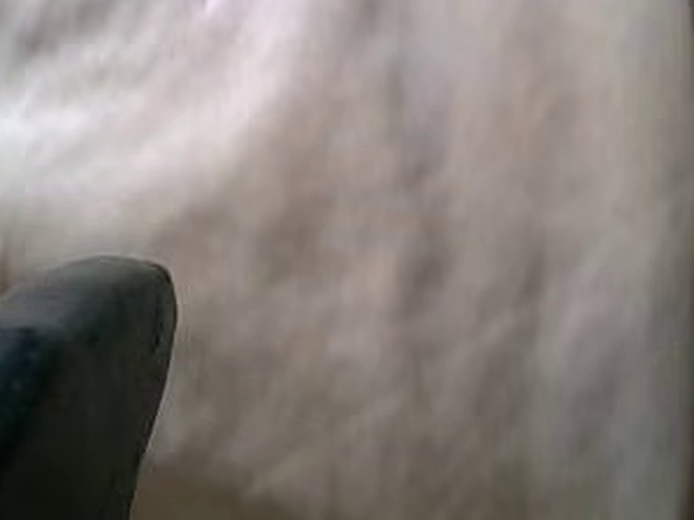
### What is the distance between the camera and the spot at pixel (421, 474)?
around 15.8 cm

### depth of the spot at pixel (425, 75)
around 15.5 cm

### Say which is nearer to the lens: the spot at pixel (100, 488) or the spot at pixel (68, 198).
the spot at pixel (100, 488)

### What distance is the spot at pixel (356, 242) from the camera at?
around 15.5 cm

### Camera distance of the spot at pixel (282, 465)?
around 16.3 cm

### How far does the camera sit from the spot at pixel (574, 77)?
around 14.8 cm

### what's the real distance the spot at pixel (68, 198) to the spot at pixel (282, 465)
around 5.9 cm

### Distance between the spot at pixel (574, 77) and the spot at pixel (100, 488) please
around 9.9 cm

